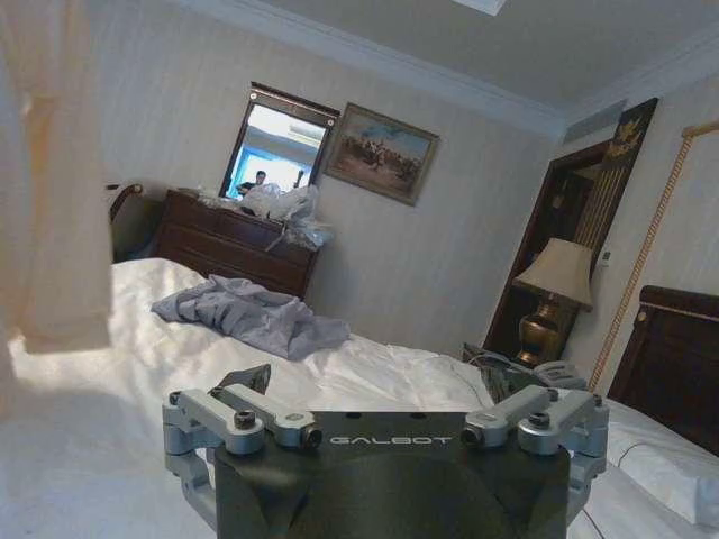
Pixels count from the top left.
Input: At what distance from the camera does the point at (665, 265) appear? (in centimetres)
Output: 200.2 centimetres
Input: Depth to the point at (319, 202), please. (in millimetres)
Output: 3684 millimetres
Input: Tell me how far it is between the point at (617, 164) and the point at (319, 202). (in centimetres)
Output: 215.0 centimetres
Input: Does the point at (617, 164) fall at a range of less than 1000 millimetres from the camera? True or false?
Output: false
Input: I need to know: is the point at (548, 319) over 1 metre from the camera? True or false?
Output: true
